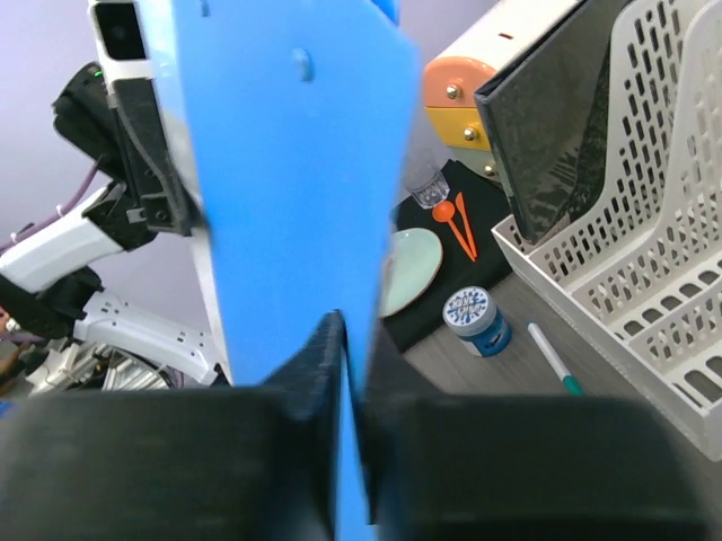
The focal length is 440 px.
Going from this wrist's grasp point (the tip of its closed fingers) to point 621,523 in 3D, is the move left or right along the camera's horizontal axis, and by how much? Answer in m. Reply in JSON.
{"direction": "right", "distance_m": 0.020}

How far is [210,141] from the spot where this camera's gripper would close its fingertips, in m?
0.121

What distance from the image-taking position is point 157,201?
0.303 metres

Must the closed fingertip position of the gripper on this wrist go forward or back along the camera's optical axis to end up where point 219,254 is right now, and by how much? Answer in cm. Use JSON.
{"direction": "forward", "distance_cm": 11.3}

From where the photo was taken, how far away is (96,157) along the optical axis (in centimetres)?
37.0

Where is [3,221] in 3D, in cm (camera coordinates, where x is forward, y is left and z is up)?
(75.5, 62.0, 8.4)

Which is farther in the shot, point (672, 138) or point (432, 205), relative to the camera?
point (432, 205)

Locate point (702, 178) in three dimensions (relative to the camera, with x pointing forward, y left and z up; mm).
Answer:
(421, -327, 88)

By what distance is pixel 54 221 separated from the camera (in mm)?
486

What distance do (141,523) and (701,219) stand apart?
563 mm

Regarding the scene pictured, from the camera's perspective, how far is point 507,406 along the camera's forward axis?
33mm

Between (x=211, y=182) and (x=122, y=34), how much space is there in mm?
145

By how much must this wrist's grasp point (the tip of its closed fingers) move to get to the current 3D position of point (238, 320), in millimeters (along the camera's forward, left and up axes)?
(116, 72, -13)

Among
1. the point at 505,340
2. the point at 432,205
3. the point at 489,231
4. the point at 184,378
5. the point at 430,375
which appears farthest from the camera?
the point at 184,378

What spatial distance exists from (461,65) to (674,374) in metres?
0.461

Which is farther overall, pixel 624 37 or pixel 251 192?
pixel 624 37

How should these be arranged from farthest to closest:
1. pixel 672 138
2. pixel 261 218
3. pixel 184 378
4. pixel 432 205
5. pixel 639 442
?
pixel 184 378
pixel 432 205
pixel 672 138
pixel 261 218
pixel 639 442

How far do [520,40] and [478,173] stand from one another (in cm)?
24.3

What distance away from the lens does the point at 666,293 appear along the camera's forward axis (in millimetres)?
488

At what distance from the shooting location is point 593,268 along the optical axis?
0.561 metres

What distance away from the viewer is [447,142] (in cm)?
77.3

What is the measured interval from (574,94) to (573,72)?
23 mm

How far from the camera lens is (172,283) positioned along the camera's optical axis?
909mm

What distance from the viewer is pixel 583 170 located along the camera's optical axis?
0.489 meters

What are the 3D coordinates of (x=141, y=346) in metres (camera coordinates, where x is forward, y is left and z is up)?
(0.603, 0.304, -0.105)

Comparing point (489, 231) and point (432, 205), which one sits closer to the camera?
point (489, 231)

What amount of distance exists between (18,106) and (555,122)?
774mm
